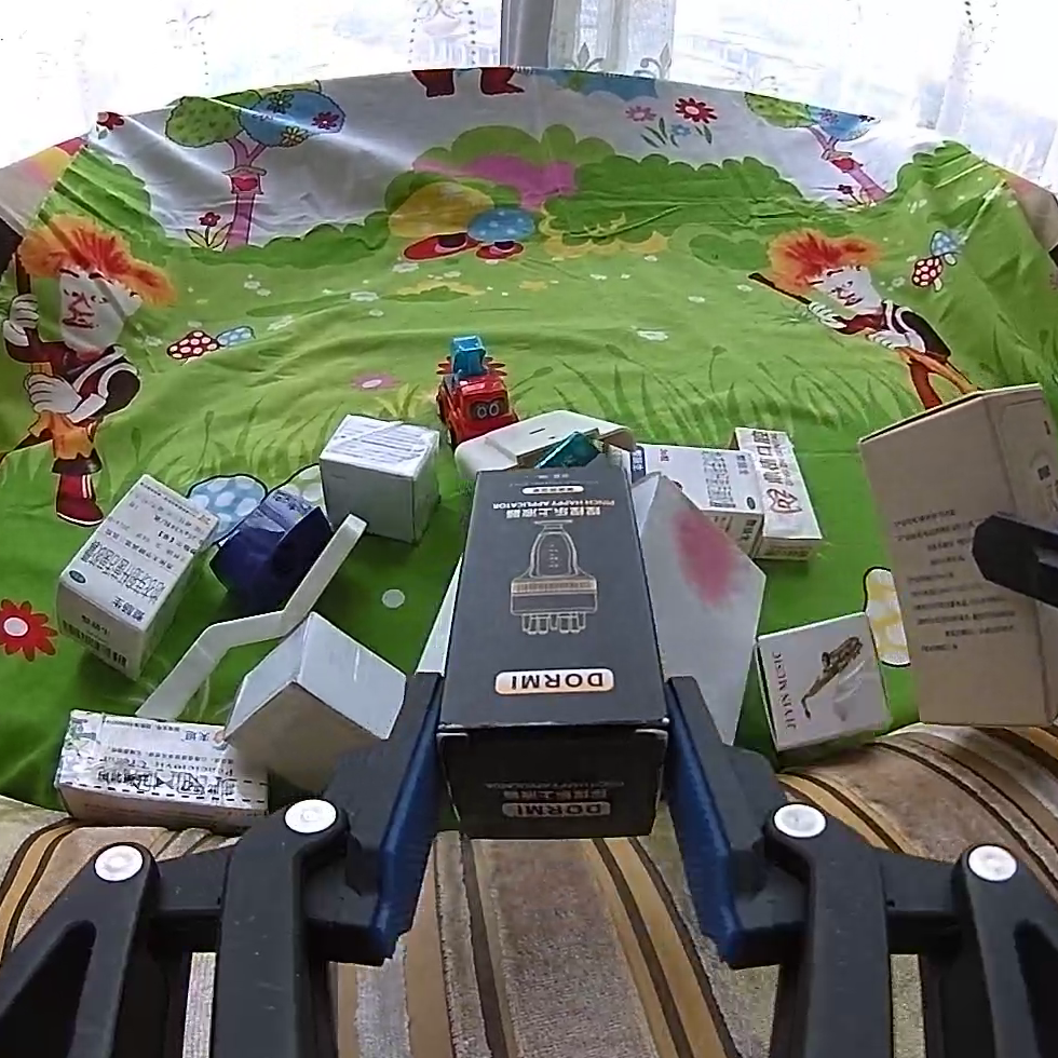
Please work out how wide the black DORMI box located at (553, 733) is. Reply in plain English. The real-world width of the black DORMI box located at (553, 733) is close to 3.4 centimeters.
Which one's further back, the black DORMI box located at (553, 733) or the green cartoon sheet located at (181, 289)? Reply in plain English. In terms of distance to the camera, between the black DORMI box located at (553, 733) and the green cartoon sheet located at (181, 289) the larger belongs to the green cartoon sheet.
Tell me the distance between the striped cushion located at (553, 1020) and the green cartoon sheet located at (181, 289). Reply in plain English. The segment joining the striped cushion located at (553, 1020) and the green cartoon sheet located at (181, 289) has a length of 49.2 centimeters.
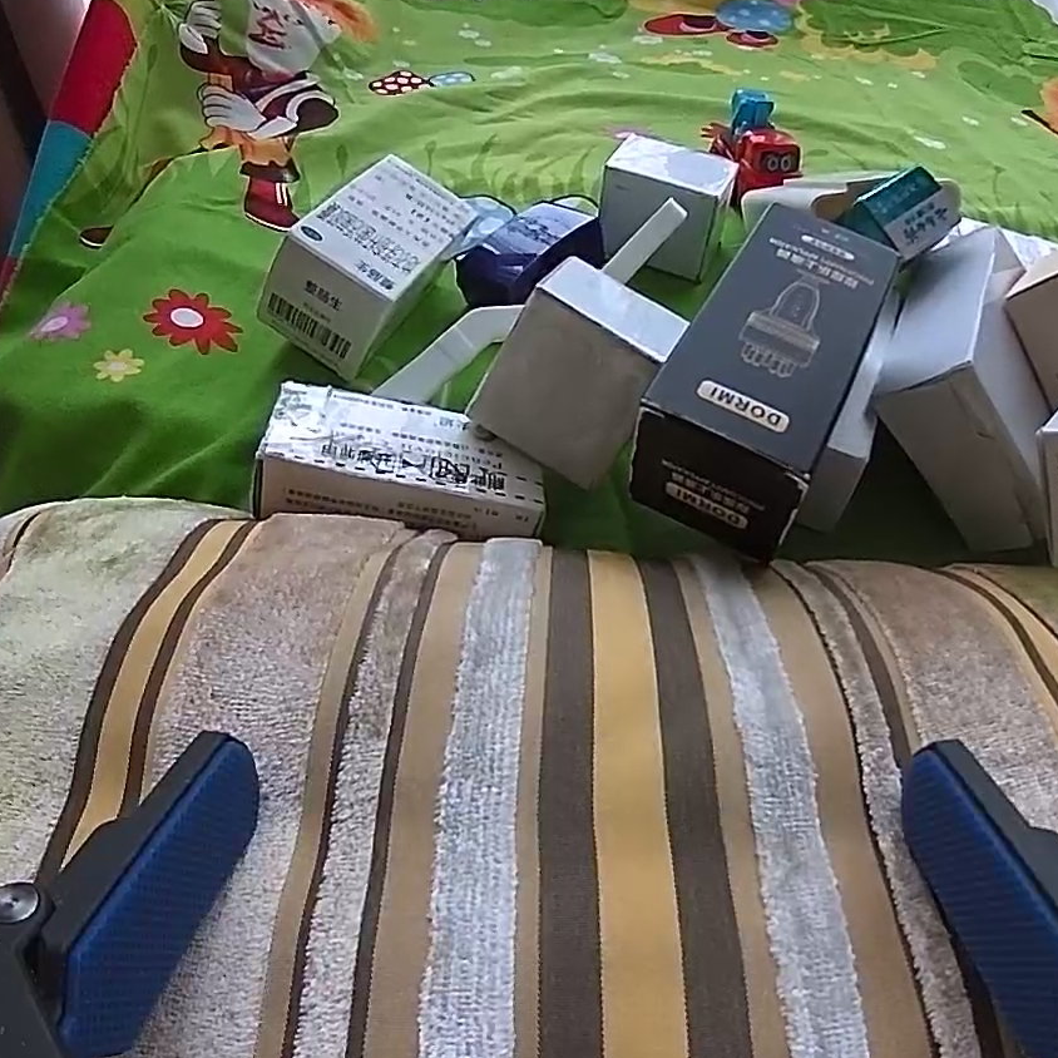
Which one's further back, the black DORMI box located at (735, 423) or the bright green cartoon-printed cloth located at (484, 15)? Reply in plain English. In terms of distance to the camera, between the black DORMI box located at (735, 423) and the bright green cartoon-printed cloth located at (484, 15) the larger belongs to the bright green cartoon-printed cloth.
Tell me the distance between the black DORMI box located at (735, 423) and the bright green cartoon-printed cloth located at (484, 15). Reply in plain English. The segment joining the black DORMI box located at (735, 423) and the bright green cartoon-printed cloth located at (484, 15) has a length of 43.6 centimeters.
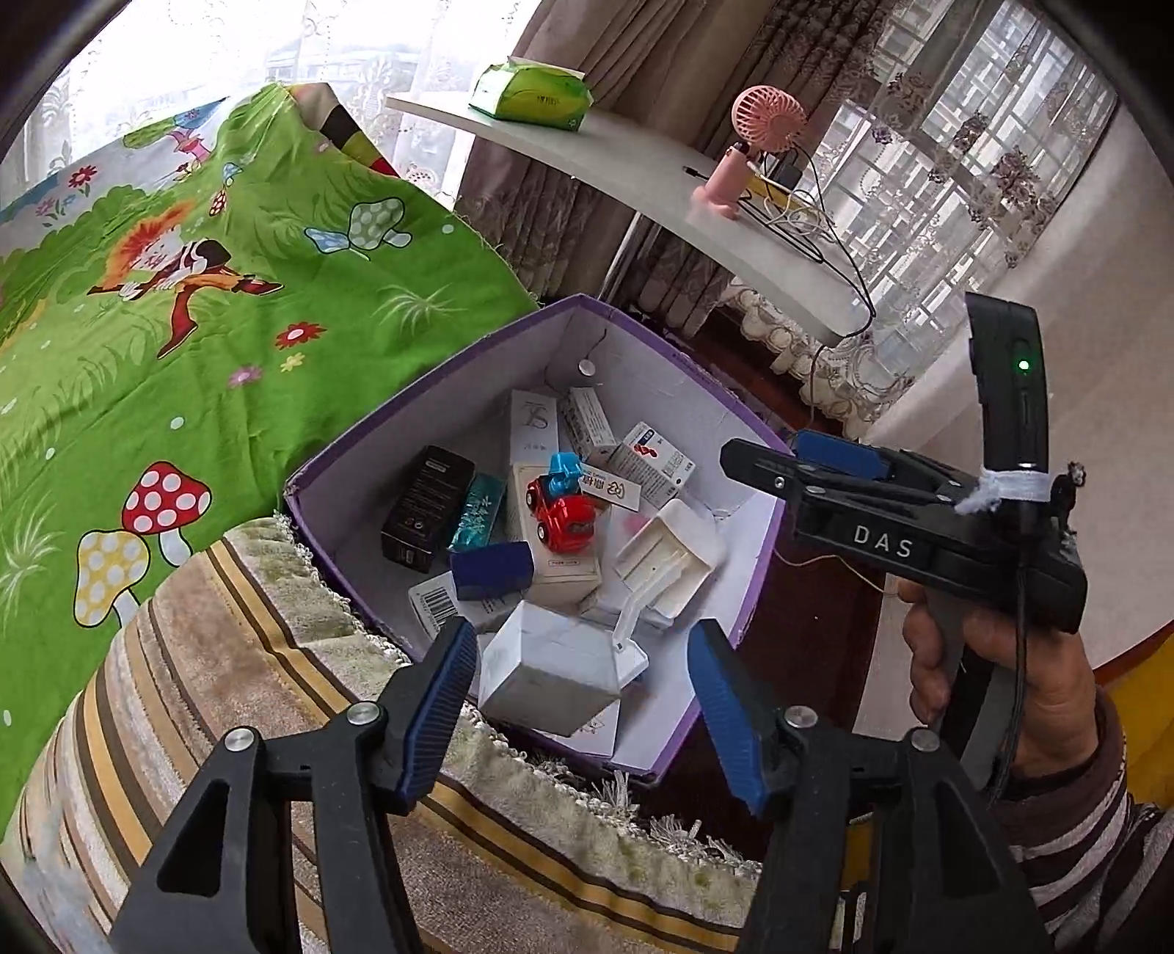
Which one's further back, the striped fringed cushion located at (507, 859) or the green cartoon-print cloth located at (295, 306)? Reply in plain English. In terms of distance to the camera, between the striped fringed cushion located at (507, 859) and the green cartoon-print cloth located at (295, 306) the larger belongs to the green cartoon-print cloth.
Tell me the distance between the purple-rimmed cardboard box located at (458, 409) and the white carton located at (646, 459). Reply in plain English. The segment joining the purple-rimmed cardboard box located at (458, 409) and the white carton located at (646, 459) has a length of 16.5 centimeters.
